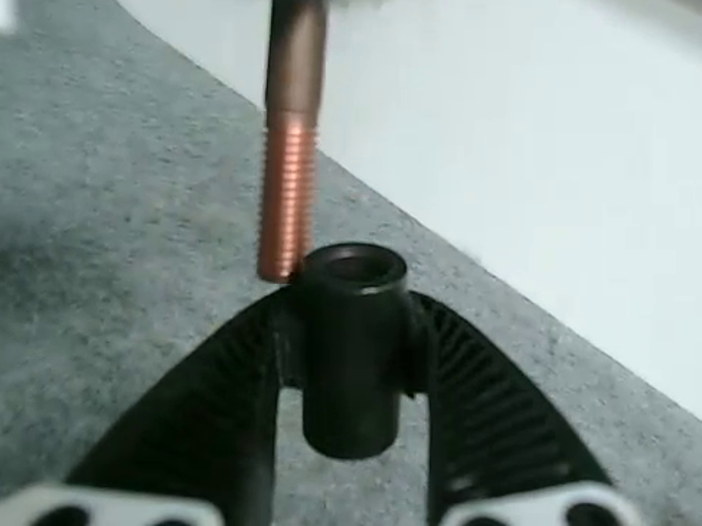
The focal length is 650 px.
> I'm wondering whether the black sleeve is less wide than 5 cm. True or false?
True
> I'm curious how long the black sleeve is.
Roughly 3.9 cm
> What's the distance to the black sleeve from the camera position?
Roughly 11.0 cm
